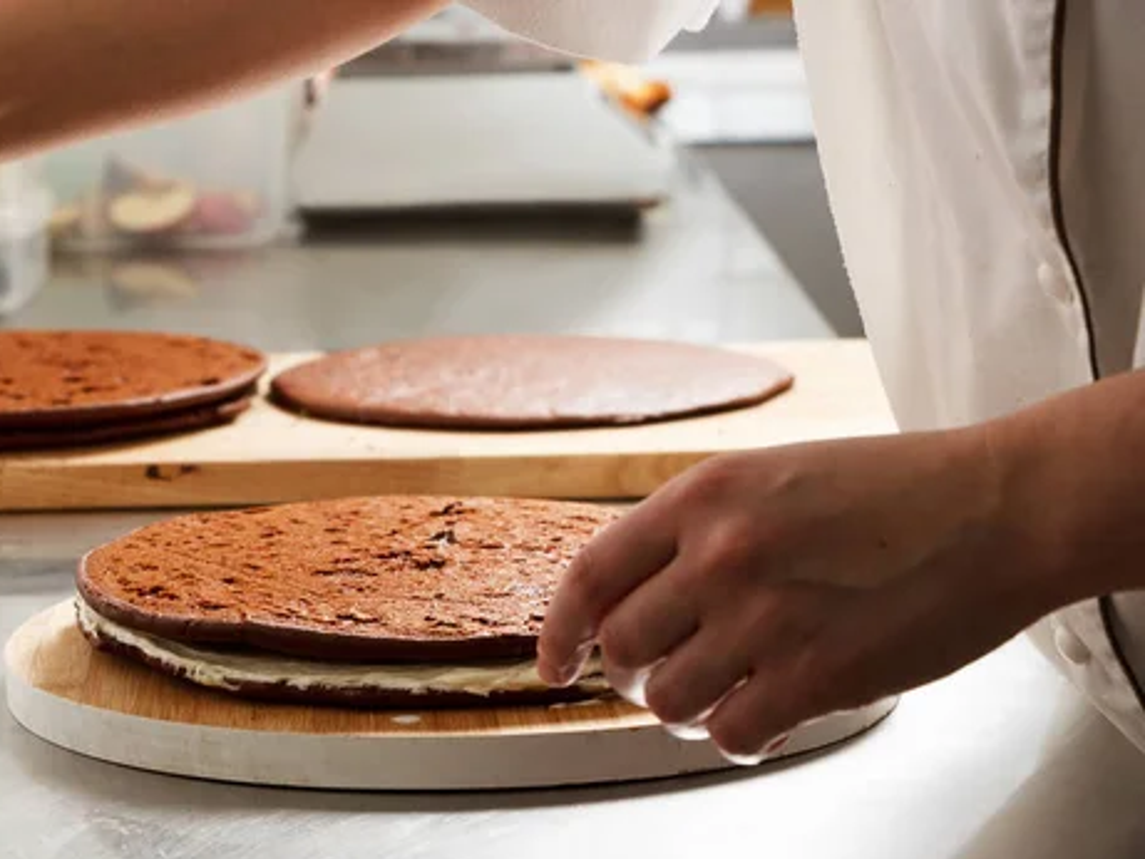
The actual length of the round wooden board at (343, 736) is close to 0.3 metres.
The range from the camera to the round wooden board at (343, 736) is 1.3 metres.
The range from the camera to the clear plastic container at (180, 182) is 2.6 metres.
